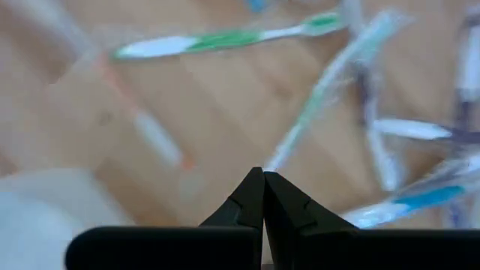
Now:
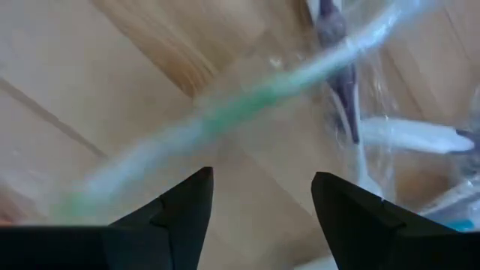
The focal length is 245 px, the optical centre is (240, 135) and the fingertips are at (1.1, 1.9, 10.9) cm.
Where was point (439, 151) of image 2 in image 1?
[428, 138]
